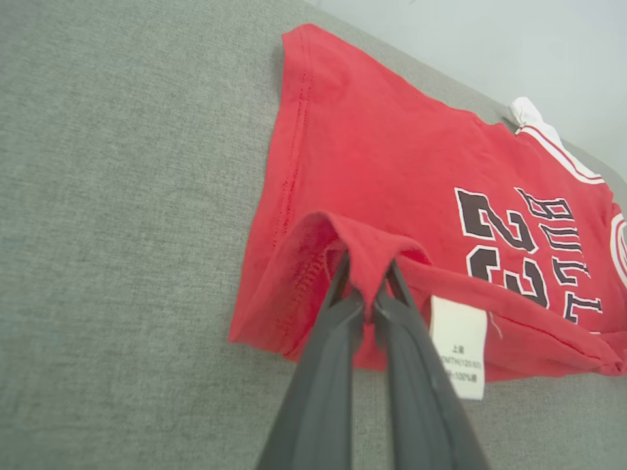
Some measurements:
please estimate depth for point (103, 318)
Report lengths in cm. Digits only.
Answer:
12.8
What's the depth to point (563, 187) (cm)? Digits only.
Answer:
31.5
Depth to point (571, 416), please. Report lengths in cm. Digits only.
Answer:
19.6
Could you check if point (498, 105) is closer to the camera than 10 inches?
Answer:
No
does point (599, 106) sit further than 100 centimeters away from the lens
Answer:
No
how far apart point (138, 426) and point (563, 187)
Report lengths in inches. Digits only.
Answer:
16.2
